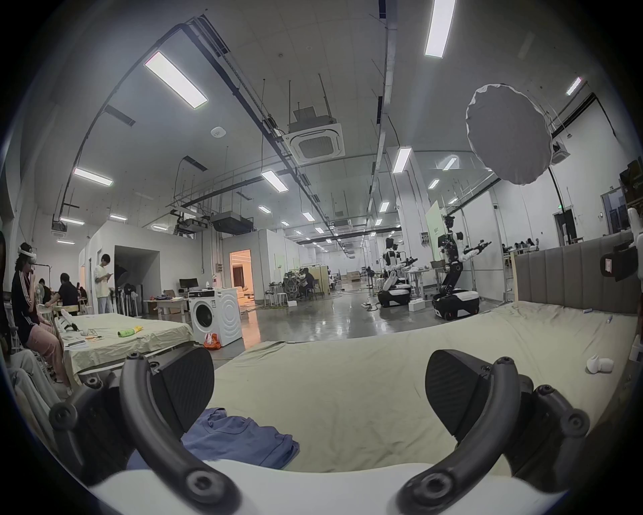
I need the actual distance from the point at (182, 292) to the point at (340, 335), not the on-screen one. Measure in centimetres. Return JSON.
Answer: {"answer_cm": 637.8}
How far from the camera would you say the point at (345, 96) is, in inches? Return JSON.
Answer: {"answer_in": 146.9}
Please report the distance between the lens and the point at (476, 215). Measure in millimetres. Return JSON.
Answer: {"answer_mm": 2561}
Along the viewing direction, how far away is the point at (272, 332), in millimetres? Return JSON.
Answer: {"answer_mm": 3234}
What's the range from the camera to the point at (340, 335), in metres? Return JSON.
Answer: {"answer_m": 2.671}
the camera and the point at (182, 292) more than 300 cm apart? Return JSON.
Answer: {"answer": true}
